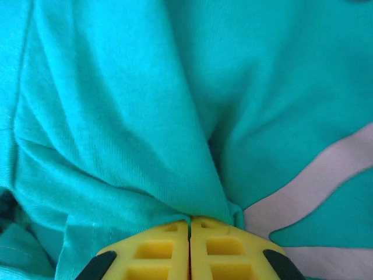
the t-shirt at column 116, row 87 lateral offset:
2.7 centimetres left.
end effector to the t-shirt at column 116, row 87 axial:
1.5 centimetres.
